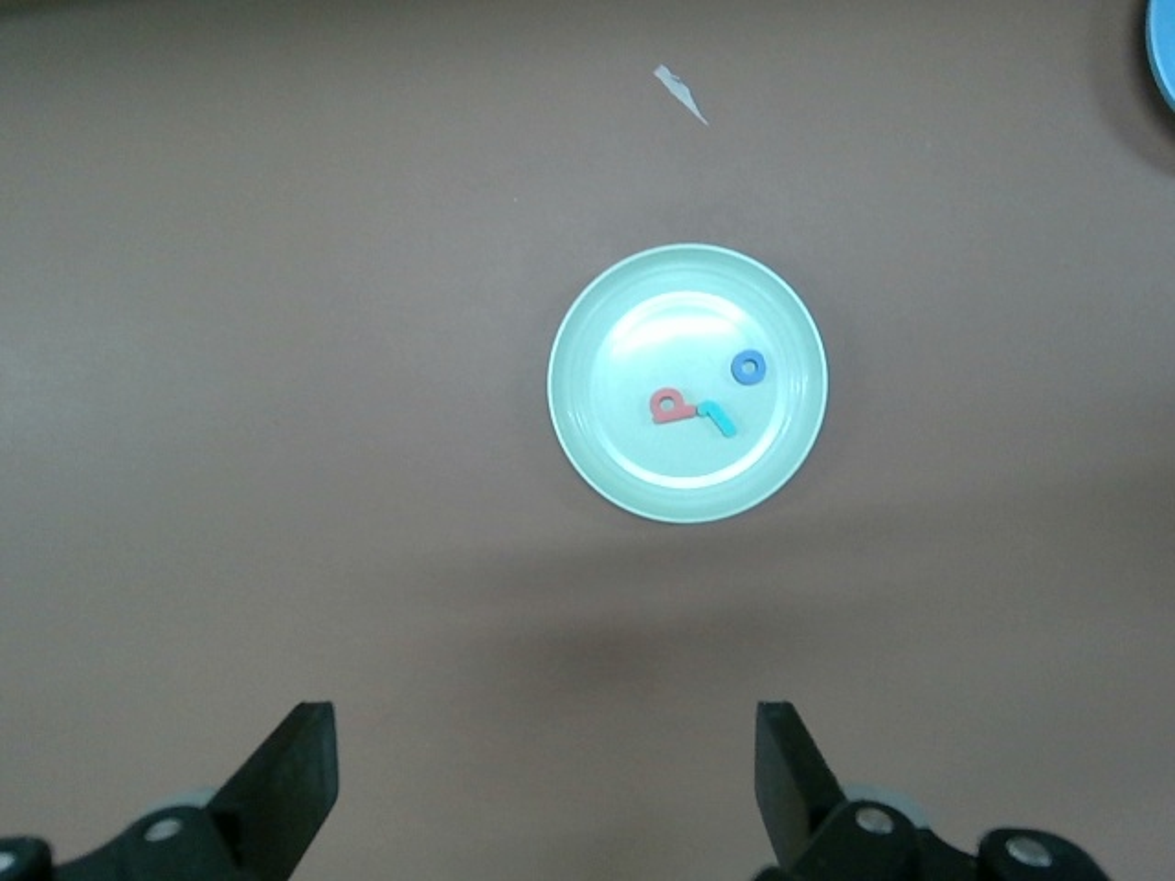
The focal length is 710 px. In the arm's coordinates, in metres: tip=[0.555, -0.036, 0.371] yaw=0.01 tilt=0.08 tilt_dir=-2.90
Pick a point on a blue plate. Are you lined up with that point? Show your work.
Blue plate: at (687, 377)
Spot straight below the gripper: (616, 481)
Error right in the image ≈ 0.053 m
Error up in the image ≈ 0.075 m
Image right, in the arm's axes = (cos(yaw), sin(yaw)) = (cos(0.01), sin(0.01)) = (1.000, 0.010)
Image up, in the arm's axes = (-sin(yaw), cos(yaw)) = (-0.010, 1.000)
Move = error right × image right + error up × image up = 0.053 × (1.000, 0.010) + 0.075 × (-0.010, 1.000) = (0.052, 0.076) m
Goal = tip + move = (0.555, -0.036) + (0.052, 0.076) = (0.607, 0.040) m
Length of the move = √(0.052² + 0.076²) = 0.092 m
Lined up (within 0.02 m)? 0.092 ≥ 0.02, so no
